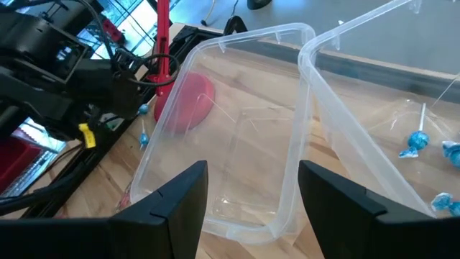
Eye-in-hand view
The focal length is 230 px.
> If you read the photo like a line of English text, does the blue lollipop @ x=419, y=139 come after or before the middle?
after
> Which vertical line of a 3x3 composition grid lies closer to the white stick @ x=424, y=105: right or left?
right
> Say the blue lollipop @ x=419, y=139 is blown rightward. Does it drift toward the edge or the middle of the image?
the edge
